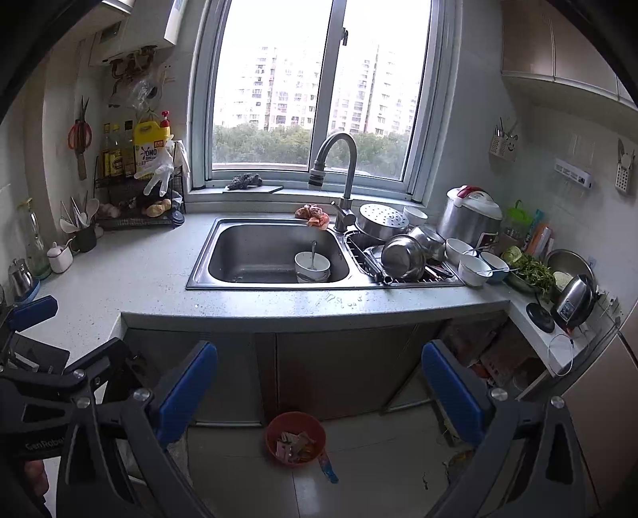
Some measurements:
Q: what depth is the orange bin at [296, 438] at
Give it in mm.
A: 807mm
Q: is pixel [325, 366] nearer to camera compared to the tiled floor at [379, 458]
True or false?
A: True
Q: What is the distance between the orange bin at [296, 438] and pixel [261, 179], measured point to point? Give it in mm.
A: 1011mm
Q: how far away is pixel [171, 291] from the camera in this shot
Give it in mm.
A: 400mm
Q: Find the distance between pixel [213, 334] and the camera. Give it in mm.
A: 423mm
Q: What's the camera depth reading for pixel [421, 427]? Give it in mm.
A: 957mm
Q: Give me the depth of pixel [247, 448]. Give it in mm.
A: 778mm
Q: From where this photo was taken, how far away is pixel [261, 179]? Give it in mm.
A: 829mm
